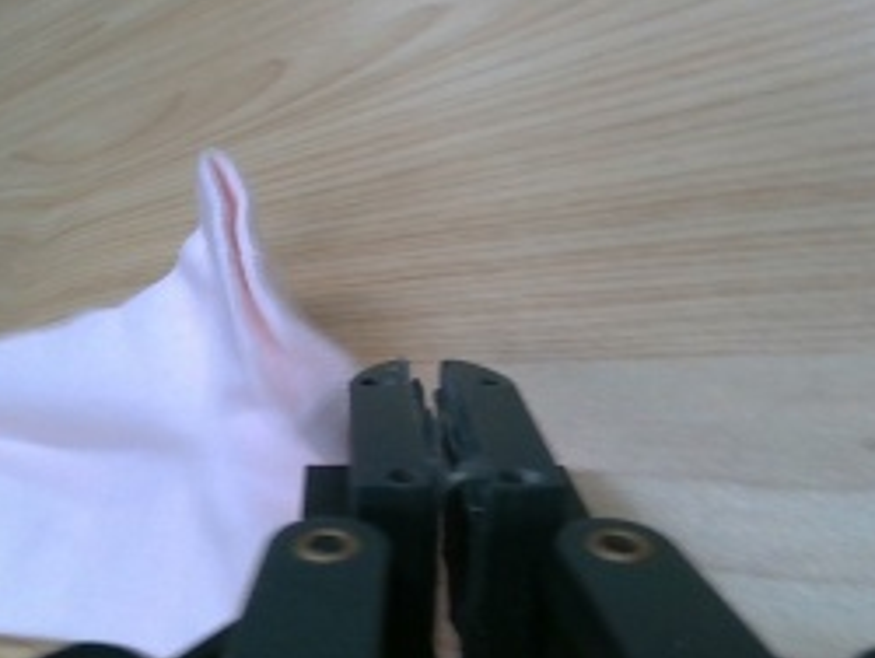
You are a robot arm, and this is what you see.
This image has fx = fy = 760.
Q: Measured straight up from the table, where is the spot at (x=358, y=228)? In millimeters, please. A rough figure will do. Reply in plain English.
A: Relative to the table, the height of the spot at (x=358, y=228) is 0 mm.
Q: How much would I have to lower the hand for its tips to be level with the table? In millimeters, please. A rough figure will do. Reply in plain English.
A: To bring its tips level with the table, the hand must descend 16 mm.
